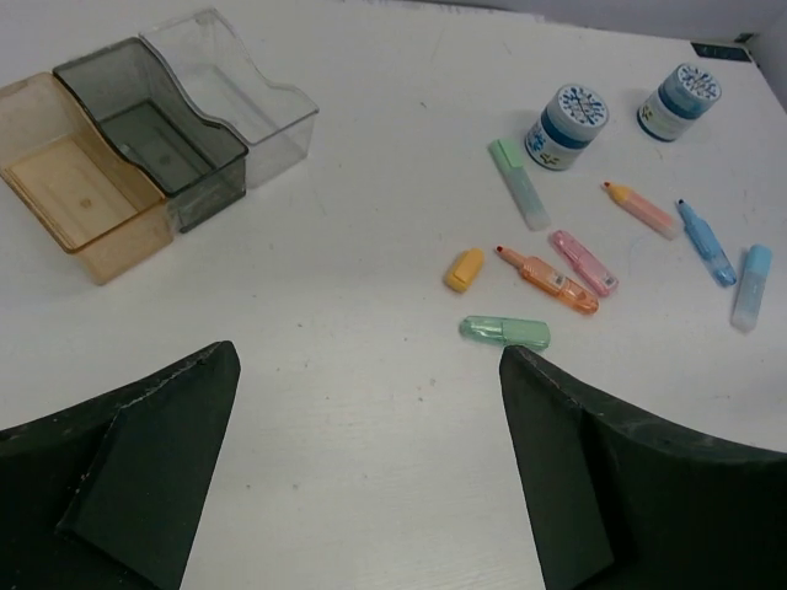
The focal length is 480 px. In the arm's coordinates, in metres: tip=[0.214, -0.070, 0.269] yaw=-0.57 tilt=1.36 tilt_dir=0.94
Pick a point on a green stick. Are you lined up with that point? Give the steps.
Green stick: pixel (503, 330)
Going straight down, the gripper lands at: (298, 465)
Gap right in the image ≈ 0.176 m
Gap up in the image ≈ 0.124 m
Image right, in the arm's axes = (cos(yaw), sin(yaw)) = (cos(-0.57), sin(-0.57)) = (0.842, -0.540)
Image up, in the arm's axes = (-sin(yaw), cos(yaw)) = (0.540, 0.842)
Move = gap right * image right + gap up * image up = 0.176 * (0.842, -0.540) + 0.124 * (0.540, 0.842) = (0.215, 0.009) m
New position = tip + move = (0.214, -0.070) + (0.215, 0.009) = (0.429, -0.061) m
Distance to move = sqrt(0.215^2 + 0.009^2) = 0.215 m
Lined up (within 0.02 m)? 0.215 >= 0.02, so no
